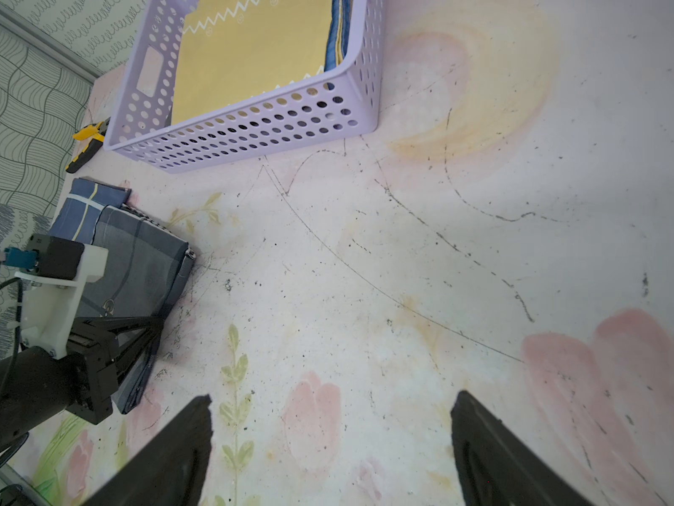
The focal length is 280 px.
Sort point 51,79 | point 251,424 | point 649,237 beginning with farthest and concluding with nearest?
point 51,79 > point 251,424 > point 649,237

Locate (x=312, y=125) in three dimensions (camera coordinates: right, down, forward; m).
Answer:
(-0.023, -0.110, 0.259)

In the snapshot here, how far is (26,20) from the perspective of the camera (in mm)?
547

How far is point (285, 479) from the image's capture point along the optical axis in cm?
23.0

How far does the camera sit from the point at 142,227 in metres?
0.382

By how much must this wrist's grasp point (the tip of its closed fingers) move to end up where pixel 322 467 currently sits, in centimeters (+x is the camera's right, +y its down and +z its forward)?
(-0.9, 10.4, 12.4)

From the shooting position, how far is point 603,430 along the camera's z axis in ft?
0.526

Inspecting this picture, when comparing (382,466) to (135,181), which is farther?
(135,181)

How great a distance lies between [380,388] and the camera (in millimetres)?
215

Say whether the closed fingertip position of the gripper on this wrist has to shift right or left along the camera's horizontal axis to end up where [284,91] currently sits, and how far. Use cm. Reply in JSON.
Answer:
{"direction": "left", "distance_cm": 3.8}

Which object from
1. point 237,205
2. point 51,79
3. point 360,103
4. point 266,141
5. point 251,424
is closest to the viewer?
point 360,103

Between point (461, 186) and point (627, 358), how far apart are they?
5.30 inches

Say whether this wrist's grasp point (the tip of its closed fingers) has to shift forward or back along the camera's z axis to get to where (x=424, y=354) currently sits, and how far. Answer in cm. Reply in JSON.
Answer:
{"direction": "forward", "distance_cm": 11.1}

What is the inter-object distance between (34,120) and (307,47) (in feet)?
2.283

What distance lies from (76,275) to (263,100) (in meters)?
0.212

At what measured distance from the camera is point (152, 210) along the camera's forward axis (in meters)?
0.411

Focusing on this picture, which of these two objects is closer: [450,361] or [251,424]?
[450,361]

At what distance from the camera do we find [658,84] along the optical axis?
18.5 cm

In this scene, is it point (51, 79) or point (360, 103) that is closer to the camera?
point (360, 103)

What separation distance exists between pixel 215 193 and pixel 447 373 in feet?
1.036

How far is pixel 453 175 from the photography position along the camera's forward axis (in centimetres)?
22.7

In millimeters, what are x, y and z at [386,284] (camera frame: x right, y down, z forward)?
(40, 23, 231)

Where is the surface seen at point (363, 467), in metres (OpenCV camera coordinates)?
(0.019, 0.144, 0.208)

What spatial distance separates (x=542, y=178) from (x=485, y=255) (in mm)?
62

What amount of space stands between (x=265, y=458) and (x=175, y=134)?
0.309m

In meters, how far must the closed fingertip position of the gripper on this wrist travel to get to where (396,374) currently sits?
0.130

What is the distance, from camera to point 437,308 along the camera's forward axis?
0.210 meters
